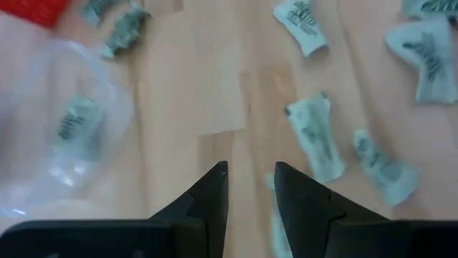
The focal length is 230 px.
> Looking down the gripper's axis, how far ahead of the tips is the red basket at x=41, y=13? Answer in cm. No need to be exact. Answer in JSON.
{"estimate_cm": 19}
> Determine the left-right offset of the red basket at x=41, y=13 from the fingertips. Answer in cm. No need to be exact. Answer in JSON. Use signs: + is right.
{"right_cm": -22}
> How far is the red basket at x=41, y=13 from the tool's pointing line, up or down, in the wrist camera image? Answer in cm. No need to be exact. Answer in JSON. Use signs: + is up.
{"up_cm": 9}
